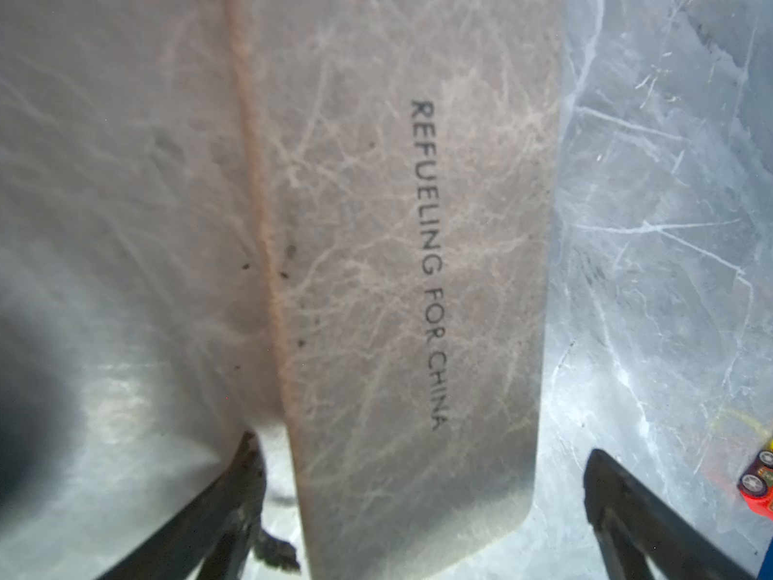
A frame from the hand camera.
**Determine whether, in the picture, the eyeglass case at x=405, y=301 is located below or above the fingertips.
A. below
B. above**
B

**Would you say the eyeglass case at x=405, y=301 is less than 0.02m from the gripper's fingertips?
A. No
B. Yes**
A

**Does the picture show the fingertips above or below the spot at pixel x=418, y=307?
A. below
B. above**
A

